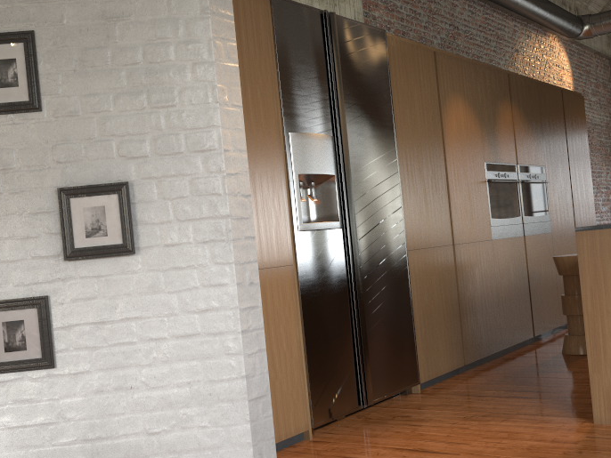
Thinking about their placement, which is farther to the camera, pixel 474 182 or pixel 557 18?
pixel 557 18

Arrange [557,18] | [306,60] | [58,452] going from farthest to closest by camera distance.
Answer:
1. [557,18]
2. [306,60]
3. [58,452]

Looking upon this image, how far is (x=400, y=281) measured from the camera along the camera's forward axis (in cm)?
642

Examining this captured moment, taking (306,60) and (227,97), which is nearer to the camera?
(227,97)

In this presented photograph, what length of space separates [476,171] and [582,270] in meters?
2.92

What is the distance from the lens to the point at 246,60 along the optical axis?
5121 millimetres

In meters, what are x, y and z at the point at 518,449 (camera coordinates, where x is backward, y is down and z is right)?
(-4.60, 1.29, 1.25)

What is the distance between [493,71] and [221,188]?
543 centimetres

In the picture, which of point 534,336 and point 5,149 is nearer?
point 5,149

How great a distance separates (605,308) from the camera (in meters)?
4.95

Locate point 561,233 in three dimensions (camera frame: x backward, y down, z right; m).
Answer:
(-9.69, 0.06, 3.13)

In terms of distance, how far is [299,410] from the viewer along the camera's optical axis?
17.2 feet

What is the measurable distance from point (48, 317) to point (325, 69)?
9.82ft

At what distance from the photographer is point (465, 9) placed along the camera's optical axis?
1019 cm

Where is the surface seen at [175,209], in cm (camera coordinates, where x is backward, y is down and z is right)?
(-374, -9, -62)

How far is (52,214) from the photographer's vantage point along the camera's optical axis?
146 inches

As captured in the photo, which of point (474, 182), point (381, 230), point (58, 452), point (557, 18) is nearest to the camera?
point (58, 452)

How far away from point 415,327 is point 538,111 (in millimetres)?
4031

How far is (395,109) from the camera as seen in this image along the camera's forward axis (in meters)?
6.63

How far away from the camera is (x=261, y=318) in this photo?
12.7 feet

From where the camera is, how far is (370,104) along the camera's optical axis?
6.29m

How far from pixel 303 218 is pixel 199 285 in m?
2.06

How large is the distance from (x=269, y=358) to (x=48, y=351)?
1700 mm
